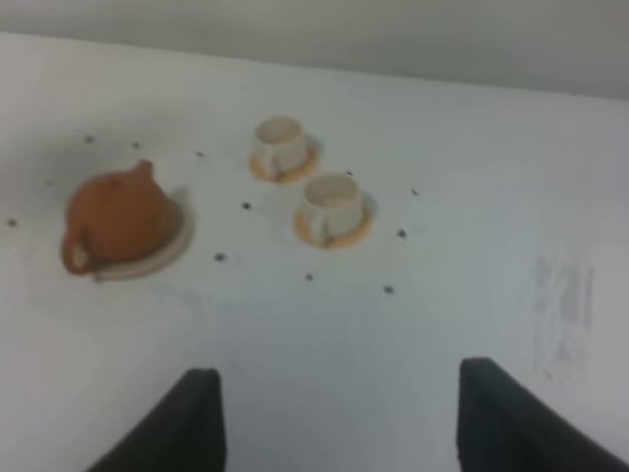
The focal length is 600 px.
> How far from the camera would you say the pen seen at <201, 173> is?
not in this picture
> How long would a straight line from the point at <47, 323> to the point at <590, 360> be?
around 444 millimeters
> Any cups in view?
yes
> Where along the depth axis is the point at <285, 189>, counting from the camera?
around 635 millimeters
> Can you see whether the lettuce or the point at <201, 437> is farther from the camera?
no lettuce visible
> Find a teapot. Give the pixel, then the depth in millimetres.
<118, 219>, 520 millimeters
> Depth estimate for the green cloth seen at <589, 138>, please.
not visible
